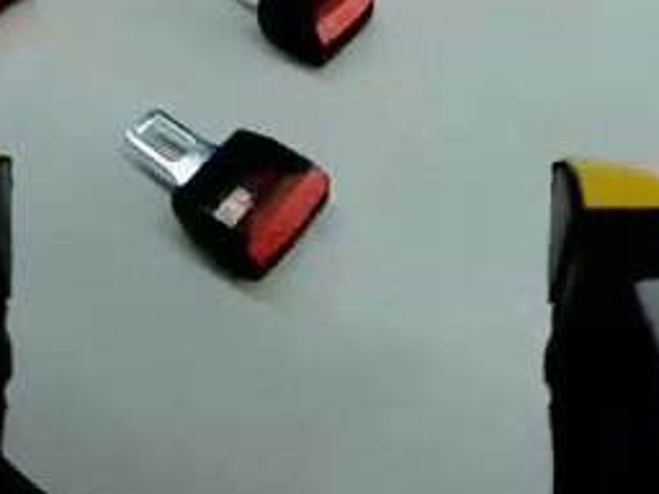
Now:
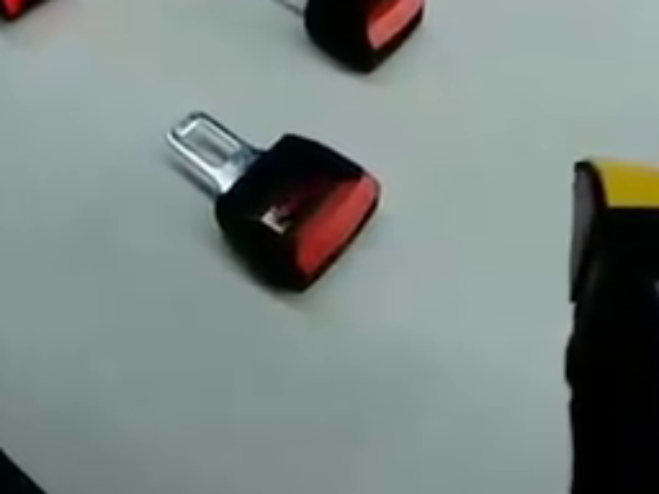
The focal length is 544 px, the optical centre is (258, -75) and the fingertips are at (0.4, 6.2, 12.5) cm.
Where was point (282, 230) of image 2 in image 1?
[234, 222]
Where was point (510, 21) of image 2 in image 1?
[465, 13]
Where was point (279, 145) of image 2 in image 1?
[232, 139]
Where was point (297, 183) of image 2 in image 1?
[248, 177]
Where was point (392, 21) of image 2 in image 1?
[342, 17]
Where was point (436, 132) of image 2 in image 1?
[388, 124]
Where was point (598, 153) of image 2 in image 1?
[572, 152]
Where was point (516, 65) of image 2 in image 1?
[469, 57]
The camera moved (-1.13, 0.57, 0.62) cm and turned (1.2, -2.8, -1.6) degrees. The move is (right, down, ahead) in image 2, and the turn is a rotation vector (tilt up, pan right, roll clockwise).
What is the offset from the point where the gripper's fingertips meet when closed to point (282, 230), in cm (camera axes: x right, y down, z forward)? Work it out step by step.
In image 1: (234, 222)
Lens distortion: too large to triangulate
Depth ~ 16.3 cm
Right of the camera ~ 0.8 cm
Down from the camera ~ 10.3 cm
Offset = (right, down, depth) - fingertips = (0.8, 10.3, 16.3) - (0.4, 6.2, 12.5) = (0.4, 4.1, 3.8) cm
Between the fingers? no
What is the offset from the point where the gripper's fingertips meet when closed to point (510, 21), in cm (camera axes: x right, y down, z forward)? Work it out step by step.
In image 1: (465, 13)
Lens distortion: too large to triangulate
Depth ~ 27.8 cm
Right of the camera ~ 14.1 cm
Down from the camera ~ 5.4 cm
Offset = (right, down, depth) - fingertips = (14.1, 5.4, 27.8) - (0.4, 6.2, 12.5) = (13.7, -0.8, 15.3) cm
Between the fingers? no
